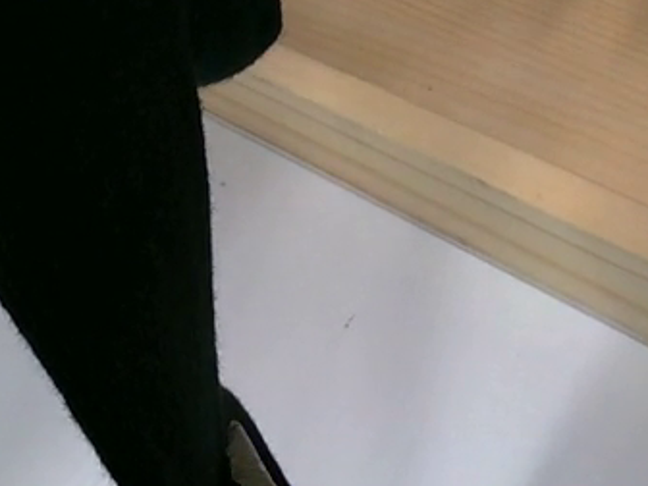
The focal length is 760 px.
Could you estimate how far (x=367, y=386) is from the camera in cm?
27.7

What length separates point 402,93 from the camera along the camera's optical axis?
331 mm

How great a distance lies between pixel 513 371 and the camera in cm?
27.2

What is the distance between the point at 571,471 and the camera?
0.253 metres

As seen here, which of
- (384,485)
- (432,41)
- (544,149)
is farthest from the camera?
(432,41)

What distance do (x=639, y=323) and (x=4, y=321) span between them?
249 millimetres

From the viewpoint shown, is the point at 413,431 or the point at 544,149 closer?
the point at 413,431

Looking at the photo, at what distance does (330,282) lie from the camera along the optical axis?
30.0 centimetres

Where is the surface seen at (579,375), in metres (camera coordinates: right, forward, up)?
(0.087, 0.268, -0.046)

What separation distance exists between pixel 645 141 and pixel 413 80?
0.304ft

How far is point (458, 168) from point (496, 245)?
39 mm

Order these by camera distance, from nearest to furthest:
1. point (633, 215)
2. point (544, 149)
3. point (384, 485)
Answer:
point (633, 215)
point (384, 485)
point (544, 149)

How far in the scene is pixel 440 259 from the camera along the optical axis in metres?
0.297

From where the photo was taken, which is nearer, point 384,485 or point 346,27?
point 384,485

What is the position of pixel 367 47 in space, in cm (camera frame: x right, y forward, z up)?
(1.8, 34.6, 8.4)

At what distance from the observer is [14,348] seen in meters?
0.309

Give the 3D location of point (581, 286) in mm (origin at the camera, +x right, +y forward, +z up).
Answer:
(86, 265, -15)

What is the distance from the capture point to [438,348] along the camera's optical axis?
0.918 feet

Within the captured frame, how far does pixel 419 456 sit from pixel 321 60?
179 millimetres

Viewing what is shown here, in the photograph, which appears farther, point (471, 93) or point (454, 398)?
point (471, 93)

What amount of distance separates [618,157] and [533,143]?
0.031 meters

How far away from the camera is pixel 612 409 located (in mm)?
260
